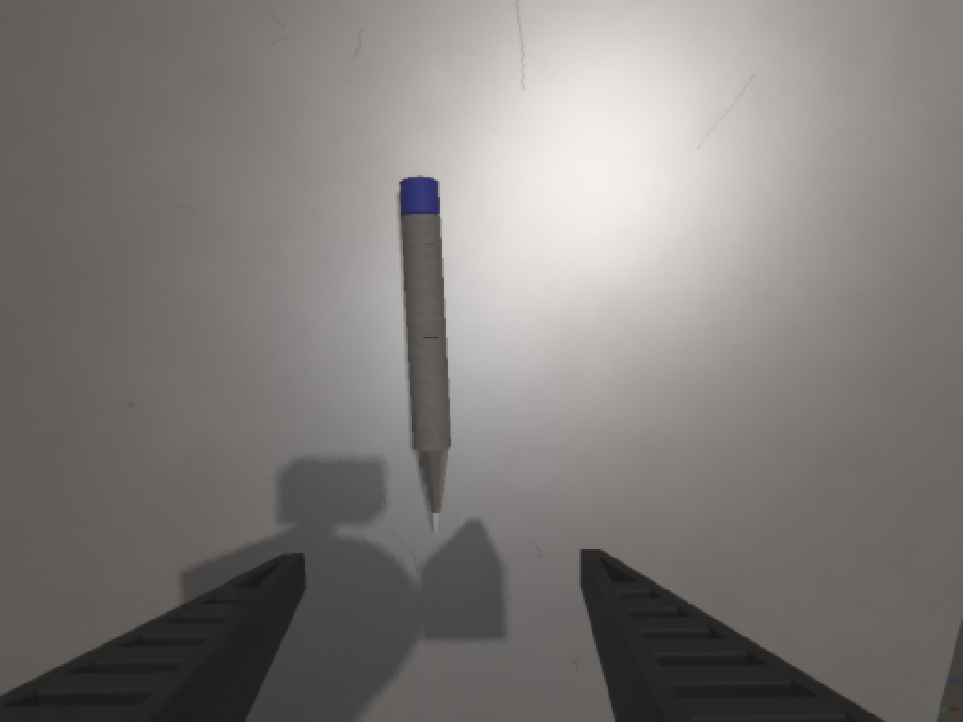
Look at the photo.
Are you pointing at the marker closely enough that the miss is under 2 centimetres?
Nope
Before approaching the spot at pixel (316, 348), how far must I move horizontally and vertically to be lined up? Tell me briefly.
About 6.1 centimetres to the left and 3.5 centimetres up.
Tell the distance of the fingers tips to the spot at pixel (651, 282). Answer in a sentence.
The gap is 15.8 centimetres.
How far forward, along the gripper's axis, is the marker from the tips of the jaws? Tell me briefly.
About 10.3 centimetres, forward only.
Figure out whether the spot at pixel (196, 454) lies left or right of the hand. Answer in a sentence.
For the spot at pixel (196, 454), it's left.
